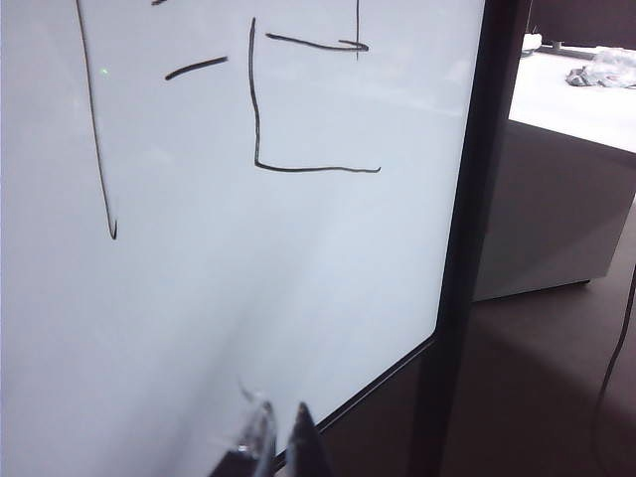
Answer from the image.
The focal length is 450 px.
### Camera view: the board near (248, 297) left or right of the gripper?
left

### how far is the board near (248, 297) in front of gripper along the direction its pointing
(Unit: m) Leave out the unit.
0.154

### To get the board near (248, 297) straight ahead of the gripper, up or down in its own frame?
down

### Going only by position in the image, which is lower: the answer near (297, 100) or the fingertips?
the fingertips

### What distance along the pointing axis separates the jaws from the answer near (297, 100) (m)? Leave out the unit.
0.179

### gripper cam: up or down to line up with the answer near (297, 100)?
up

